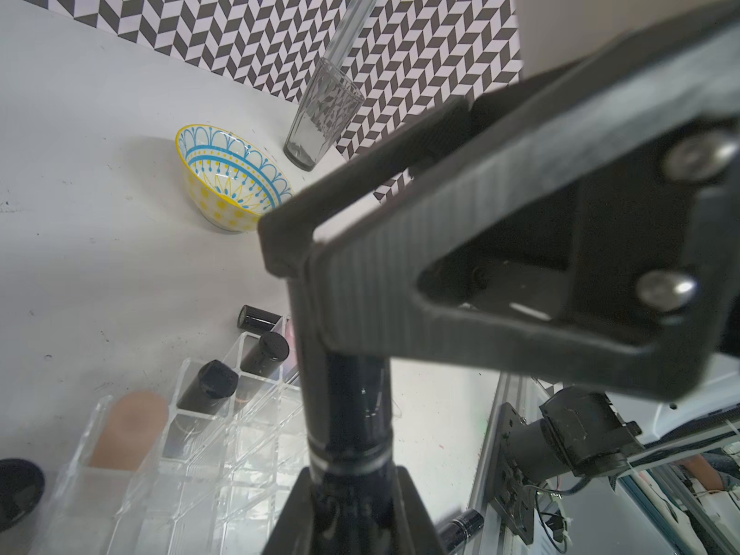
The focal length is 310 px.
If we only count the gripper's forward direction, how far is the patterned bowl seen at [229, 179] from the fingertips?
32 centimeters
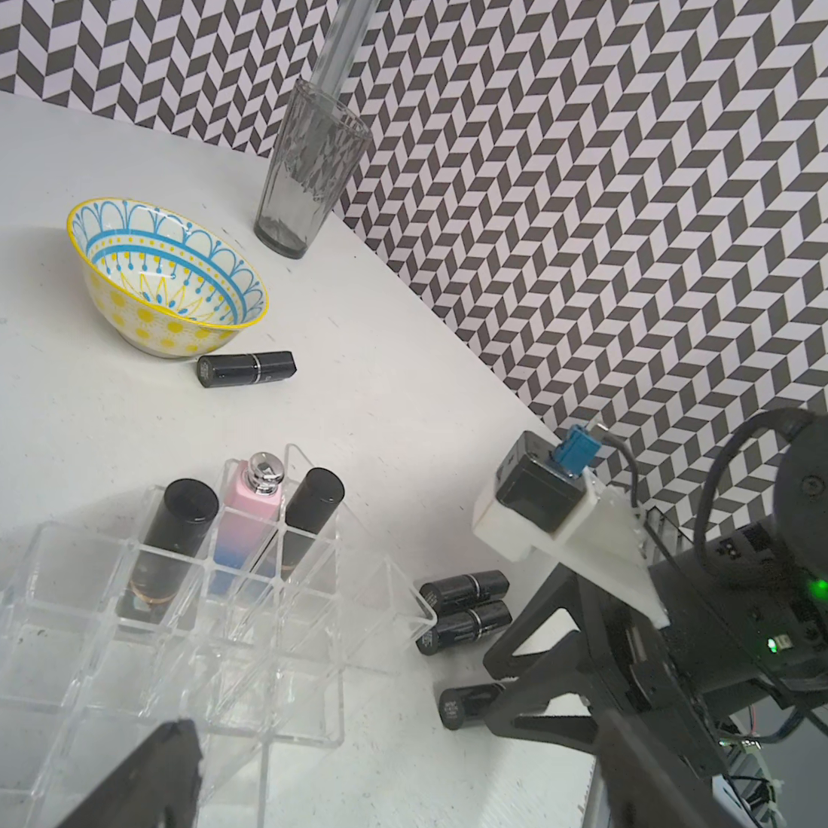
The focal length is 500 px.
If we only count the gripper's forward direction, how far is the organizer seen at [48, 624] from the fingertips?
9 centimeters
